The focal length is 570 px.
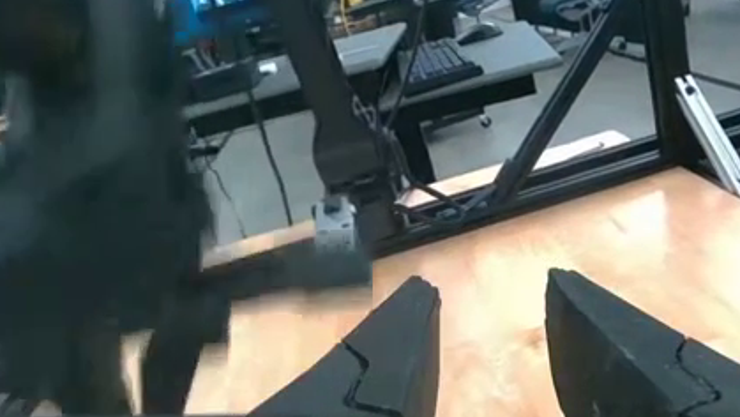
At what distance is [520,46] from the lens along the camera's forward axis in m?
1.177

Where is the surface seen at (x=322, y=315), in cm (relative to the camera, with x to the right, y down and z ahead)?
(-4.5, 10.5, 57.6)

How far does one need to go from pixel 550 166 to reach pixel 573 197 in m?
0.069

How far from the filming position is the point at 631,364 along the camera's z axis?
0.213 ft

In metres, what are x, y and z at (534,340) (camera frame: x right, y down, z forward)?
(0.130, 0.104, 0.443)

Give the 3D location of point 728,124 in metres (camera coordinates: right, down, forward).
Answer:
(0.437, -0.102, 0.648)

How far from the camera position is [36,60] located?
17.8 centimetres

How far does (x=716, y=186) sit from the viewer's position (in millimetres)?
562

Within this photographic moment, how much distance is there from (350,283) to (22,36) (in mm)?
129

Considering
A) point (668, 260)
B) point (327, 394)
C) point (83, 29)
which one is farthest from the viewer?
point (668, 260)

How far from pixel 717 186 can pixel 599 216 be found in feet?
0.417

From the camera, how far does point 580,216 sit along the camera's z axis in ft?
1.959

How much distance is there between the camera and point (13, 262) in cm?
15.7

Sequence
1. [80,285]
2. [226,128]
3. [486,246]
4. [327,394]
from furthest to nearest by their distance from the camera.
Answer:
1. [226,128]
2. [486,246]
3. [80,285]
4. [327,394]

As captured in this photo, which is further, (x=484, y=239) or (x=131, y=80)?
(x=484, y=239)

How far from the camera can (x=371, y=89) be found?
1108 mm

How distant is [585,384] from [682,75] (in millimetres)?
624

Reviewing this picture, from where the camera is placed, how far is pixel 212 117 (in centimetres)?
114.6

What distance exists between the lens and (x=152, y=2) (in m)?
0.219

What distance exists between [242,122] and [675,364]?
113.8cm

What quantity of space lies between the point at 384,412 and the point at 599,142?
2.554ft

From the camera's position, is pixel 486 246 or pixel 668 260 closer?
pixel 668 260

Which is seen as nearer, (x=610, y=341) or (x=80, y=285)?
(x=610, y=341)
